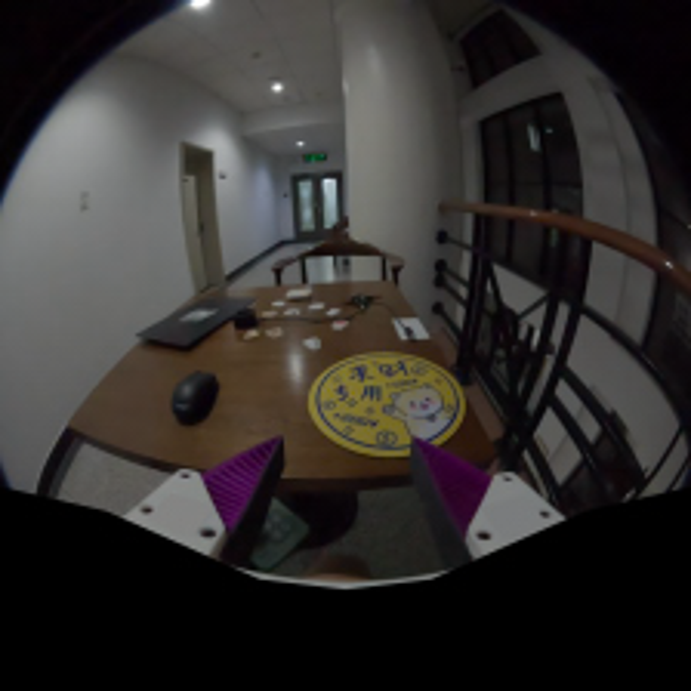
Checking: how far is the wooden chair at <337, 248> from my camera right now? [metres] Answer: Roughly 1.487 m from the viewpoint.
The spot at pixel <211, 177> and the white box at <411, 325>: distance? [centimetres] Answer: About 384.8 cm, straight-line.
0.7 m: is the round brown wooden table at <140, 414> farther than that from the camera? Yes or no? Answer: no
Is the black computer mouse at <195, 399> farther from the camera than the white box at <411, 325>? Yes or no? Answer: no
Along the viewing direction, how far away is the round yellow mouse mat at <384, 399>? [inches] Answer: That's 14.3 in.
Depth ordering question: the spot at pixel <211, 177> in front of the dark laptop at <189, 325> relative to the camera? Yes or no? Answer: no
